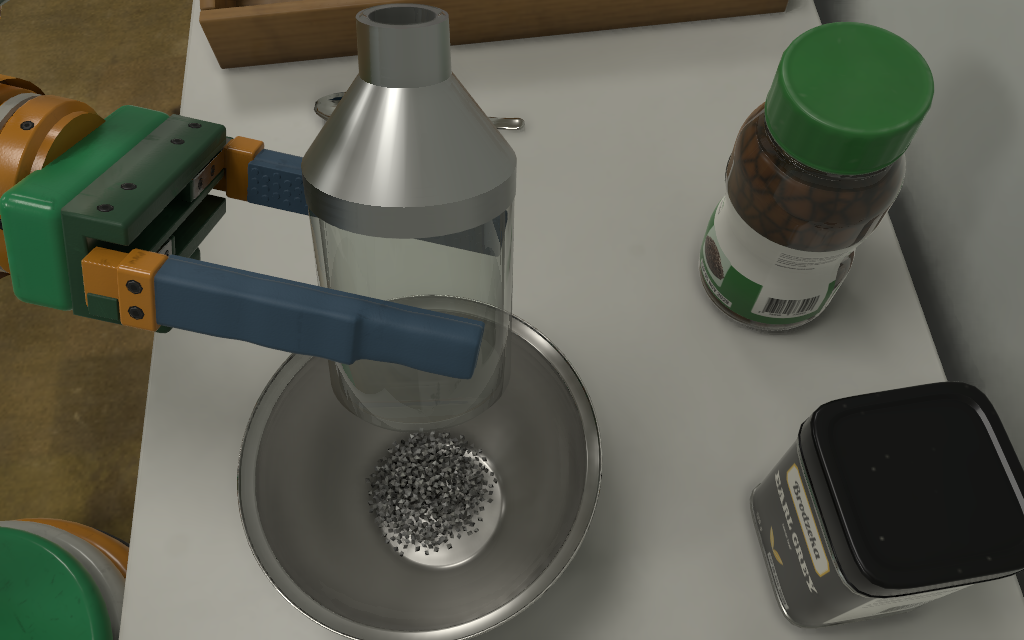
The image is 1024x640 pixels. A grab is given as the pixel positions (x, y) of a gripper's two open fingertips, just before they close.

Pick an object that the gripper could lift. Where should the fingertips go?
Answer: [[739, 100], [925, 169]]

